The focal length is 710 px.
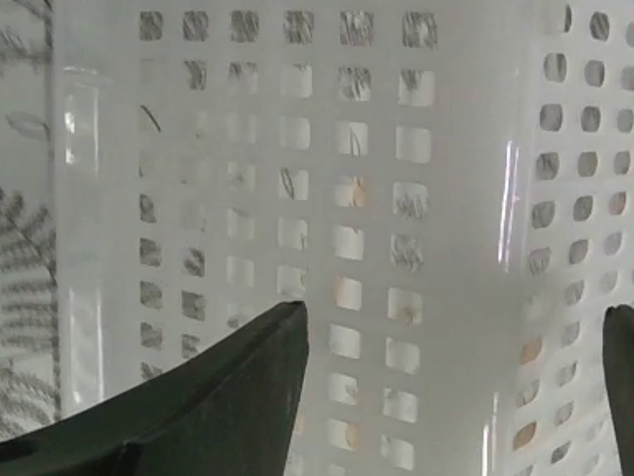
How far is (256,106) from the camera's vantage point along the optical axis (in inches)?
6.05

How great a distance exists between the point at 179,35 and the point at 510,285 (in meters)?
0.092

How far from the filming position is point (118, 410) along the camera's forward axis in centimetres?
9.7

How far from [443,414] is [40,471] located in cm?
8.9

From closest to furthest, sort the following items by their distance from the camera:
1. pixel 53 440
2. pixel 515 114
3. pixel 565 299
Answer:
pixel 53 440 → pixel 515 114 → pixel 565 299

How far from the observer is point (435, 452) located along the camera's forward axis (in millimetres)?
143

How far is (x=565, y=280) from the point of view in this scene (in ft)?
0.486

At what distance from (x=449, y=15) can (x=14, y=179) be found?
0.350ft

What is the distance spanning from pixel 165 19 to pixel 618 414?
12.9cm

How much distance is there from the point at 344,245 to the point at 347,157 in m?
0.018

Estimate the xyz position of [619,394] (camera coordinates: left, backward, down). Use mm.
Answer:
(-57, -126, 30)

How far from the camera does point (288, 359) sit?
0.454 feet

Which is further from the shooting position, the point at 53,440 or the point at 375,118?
the point at 375,118

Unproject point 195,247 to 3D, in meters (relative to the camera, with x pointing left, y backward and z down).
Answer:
(0.027, -0.171, 0.002)

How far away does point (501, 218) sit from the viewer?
0.130 meters

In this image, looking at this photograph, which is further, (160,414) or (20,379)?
(20,379)

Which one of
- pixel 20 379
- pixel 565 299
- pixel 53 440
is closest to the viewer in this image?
pixel 53 440

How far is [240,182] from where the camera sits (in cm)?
16.0

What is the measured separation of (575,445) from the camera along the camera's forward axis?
6.57 inches

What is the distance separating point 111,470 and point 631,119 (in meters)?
0.132

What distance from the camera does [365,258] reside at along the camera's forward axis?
143mm

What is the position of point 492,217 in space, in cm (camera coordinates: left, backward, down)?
(-3.3, -12.9, -0.4)

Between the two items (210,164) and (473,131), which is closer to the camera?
(473,131)
